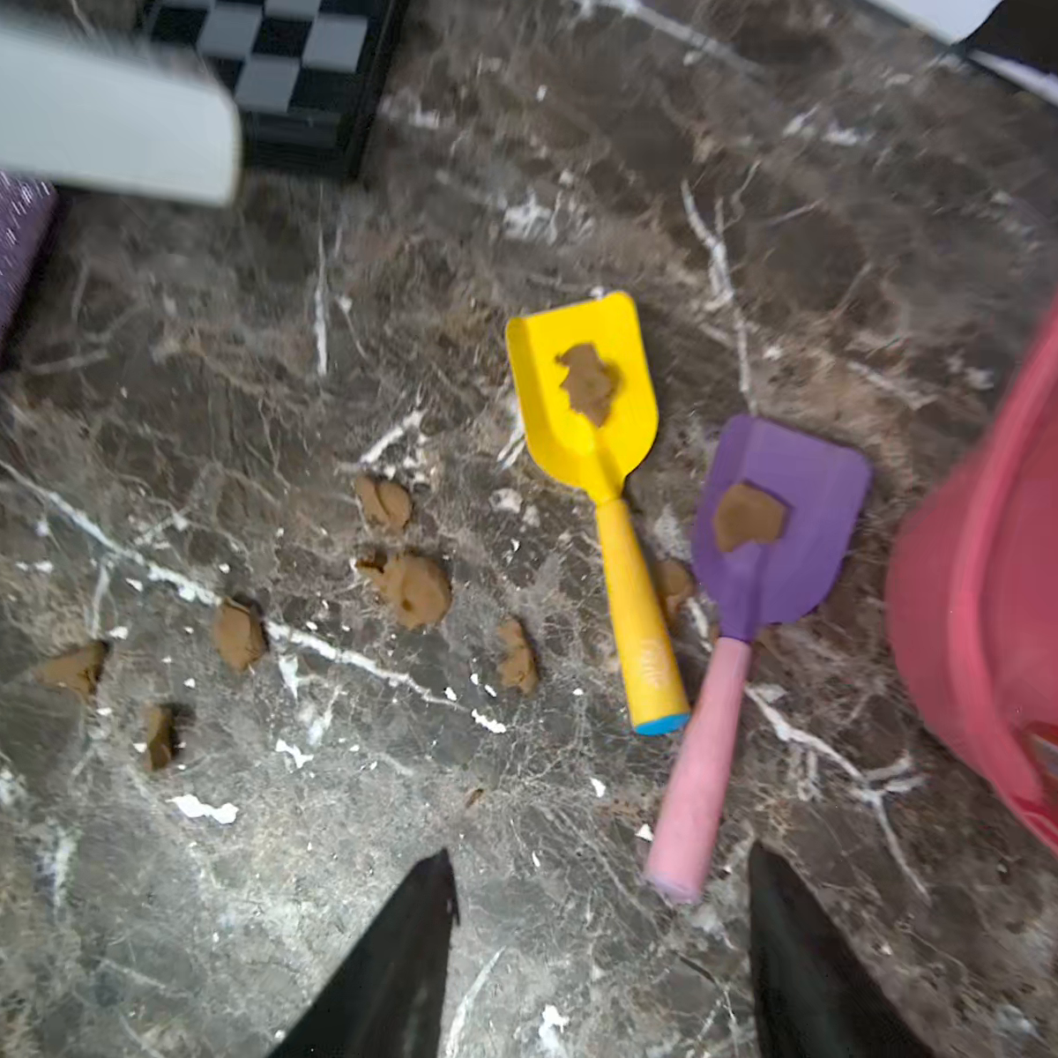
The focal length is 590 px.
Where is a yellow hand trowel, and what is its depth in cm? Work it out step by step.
Location: (584, 453)
Edges: (566, 306), (658, 734)
Span in the image = sqrt((658 - 566)^2 + (734 - 306)^2) = 438 px
Actual span ≈ 20.1 cm
Distance from the camera = focal length * actual span / span in the image = 590 * 20.1 / 438 = 27.1 cm
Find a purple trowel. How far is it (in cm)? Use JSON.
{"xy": [766, 582], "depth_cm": 28.2}
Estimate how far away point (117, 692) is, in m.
0.285
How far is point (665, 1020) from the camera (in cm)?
25.1
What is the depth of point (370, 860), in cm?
26.7
